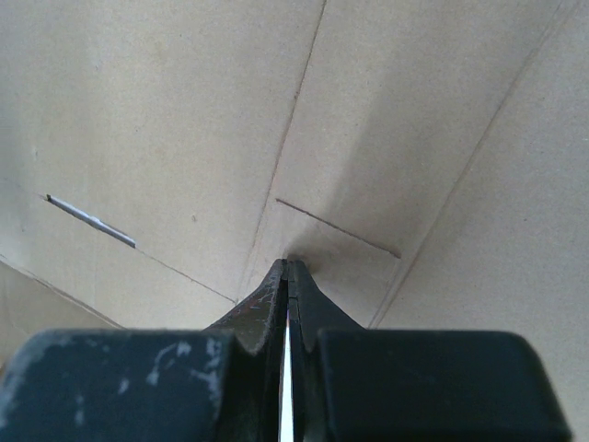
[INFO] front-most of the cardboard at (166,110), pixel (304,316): pixel (304,316)
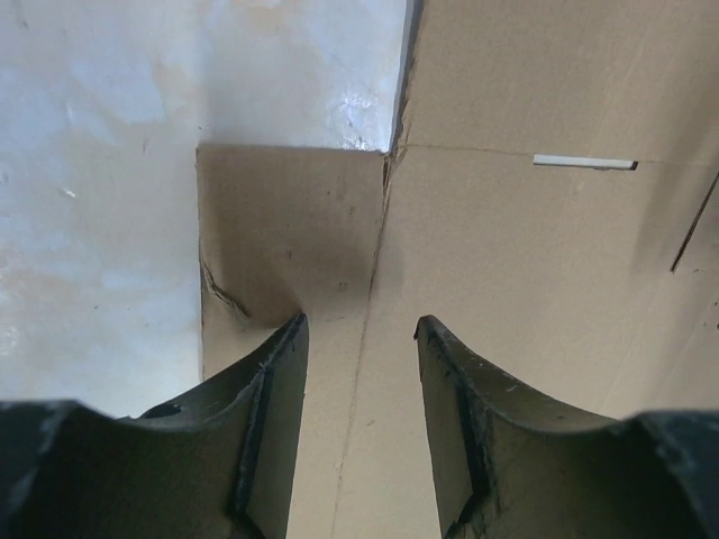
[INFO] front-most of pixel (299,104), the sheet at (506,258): pixel (299,104)
